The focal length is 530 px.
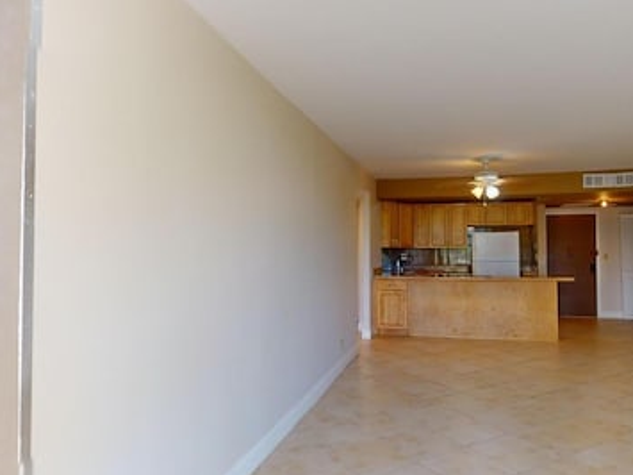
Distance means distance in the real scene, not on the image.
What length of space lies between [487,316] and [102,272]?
641 cm

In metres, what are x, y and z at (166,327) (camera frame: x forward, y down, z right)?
(2.10, 0.35, -0.59)

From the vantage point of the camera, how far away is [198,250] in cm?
236

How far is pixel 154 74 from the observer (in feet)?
6.57

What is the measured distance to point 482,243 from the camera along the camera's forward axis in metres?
8.49

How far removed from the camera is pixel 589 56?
9.12 ft

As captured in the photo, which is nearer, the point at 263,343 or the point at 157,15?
the point at 157,15

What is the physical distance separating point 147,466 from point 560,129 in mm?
4145

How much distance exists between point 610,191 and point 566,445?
4.87 meters

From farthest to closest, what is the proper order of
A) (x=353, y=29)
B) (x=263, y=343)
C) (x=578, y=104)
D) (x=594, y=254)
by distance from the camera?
(x=594, y=254) > (x=578, y=104) > (x=263, y=343) > (x=353, y=29)

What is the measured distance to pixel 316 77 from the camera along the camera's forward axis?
319 cm

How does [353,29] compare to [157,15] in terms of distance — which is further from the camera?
[353,29]

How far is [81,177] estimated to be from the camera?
63.5 inches

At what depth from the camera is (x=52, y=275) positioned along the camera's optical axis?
1490 millimetres

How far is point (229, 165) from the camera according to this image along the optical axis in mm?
2657

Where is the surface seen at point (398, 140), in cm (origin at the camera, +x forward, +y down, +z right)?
(498, -92, 78)

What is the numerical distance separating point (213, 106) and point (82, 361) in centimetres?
133

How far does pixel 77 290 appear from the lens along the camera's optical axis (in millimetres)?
1609

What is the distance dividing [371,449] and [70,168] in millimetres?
2589

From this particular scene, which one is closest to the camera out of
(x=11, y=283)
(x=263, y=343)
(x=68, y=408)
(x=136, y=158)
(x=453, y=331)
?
(x=11, y=283)

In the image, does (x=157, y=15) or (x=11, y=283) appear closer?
(x=11, y=283)

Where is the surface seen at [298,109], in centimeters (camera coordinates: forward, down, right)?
(389, -94, -13)

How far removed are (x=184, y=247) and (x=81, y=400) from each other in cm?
77
